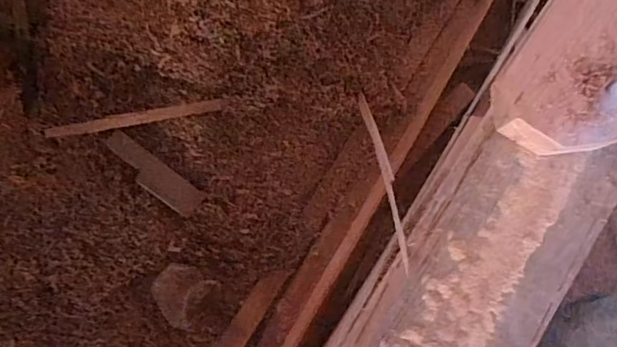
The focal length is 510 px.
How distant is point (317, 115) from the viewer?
79.4 centimetres

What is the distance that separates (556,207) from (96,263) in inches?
22.88

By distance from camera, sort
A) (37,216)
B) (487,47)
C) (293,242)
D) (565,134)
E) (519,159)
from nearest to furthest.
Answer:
(565,134), (519,159), (37,216), (293,242), (487,47)

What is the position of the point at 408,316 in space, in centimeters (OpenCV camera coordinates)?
(8.6, 12.3, 44.0)

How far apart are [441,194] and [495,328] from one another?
0.122m

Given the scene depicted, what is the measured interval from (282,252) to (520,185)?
16.18 inches

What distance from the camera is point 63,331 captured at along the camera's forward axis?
0.693 m

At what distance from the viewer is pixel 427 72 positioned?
0.868 m

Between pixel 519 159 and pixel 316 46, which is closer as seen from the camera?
pixel 519 159

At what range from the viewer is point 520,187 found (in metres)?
0.456

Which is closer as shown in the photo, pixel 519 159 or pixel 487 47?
pixel 519 159

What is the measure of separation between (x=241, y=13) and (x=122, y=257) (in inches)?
15.13

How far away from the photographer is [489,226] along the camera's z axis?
450mm

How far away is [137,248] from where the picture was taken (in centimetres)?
72.9

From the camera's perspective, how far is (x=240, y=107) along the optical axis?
2.509 feet

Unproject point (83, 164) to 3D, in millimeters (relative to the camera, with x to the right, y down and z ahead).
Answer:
(-313, -13, 712)

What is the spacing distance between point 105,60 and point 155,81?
0.235ft

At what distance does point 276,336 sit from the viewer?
760 millimetres

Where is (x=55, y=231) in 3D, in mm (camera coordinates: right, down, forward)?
(-345, 80, 699)

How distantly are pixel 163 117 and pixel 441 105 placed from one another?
18.20 inches

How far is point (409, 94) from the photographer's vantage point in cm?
85.0

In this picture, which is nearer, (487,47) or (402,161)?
(402,161)

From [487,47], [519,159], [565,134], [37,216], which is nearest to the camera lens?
[565,134]
